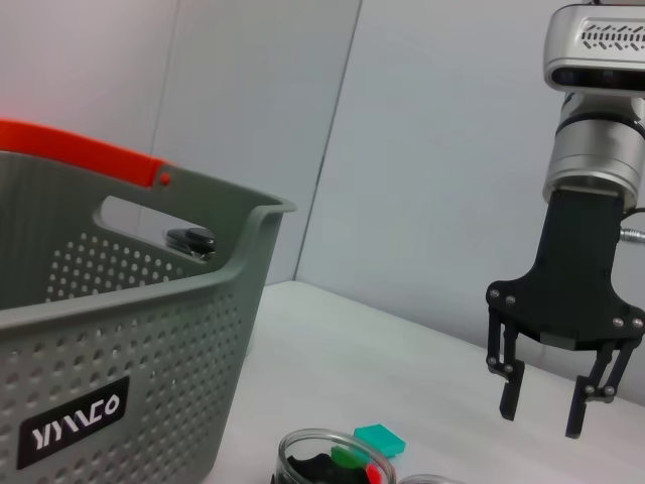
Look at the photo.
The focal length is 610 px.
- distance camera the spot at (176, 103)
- 63.9 centimeters
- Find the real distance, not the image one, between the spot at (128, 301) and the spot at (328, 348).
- 49.5 centimeters
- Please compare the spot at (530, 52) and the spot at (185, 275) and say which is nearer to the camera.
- the spot at (185, 275)
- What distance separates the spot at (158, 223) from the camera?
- 67.3 centimeters
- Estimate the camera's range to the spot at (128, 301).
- 25.4 centimeters
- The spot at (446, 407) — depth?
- 64.2 centimeters
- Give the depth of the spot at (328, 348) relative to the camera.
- 73.0 centimeters
